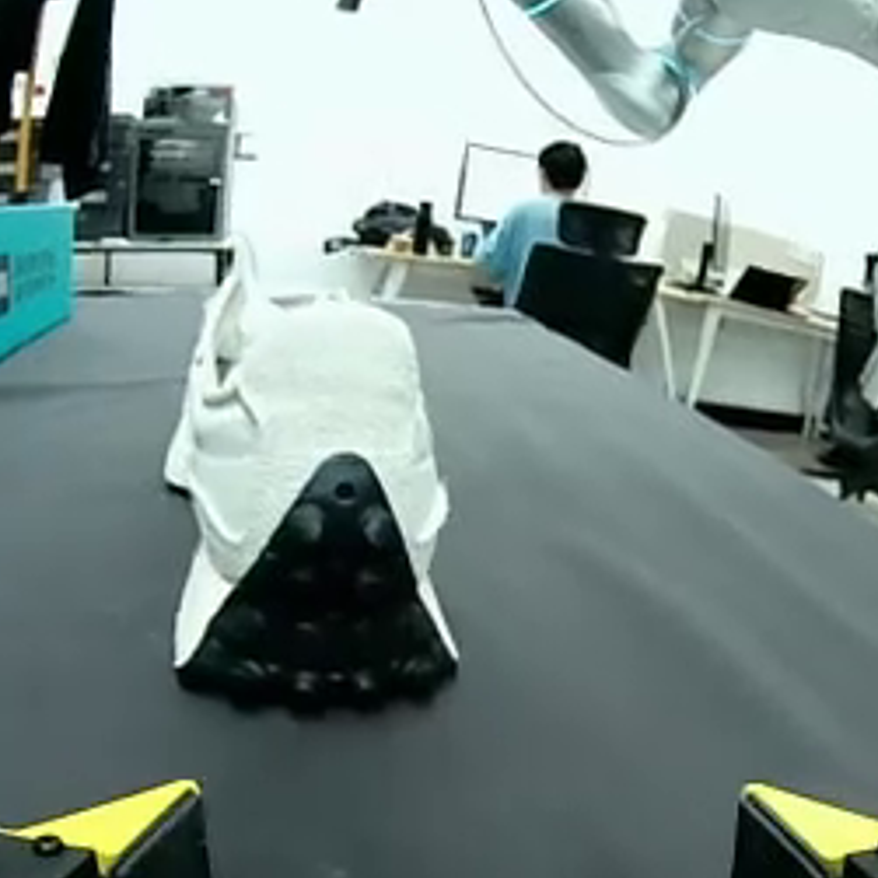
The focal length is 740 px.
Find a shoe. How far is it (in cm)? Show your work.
Location: (309, 606)
Endpoints: (316, 302), (316, 708)
Apparent size = 708 − 302 = 406 px
Actual size ≈ 12.1 cm
Distance = focal length × actual size ÷ apparent size = 740 × 12.1 ÷ 406 = 22.1 cm
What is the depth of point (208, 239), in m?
2.604
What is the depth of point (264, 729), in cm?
20.6
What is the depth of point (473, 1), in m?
2.767
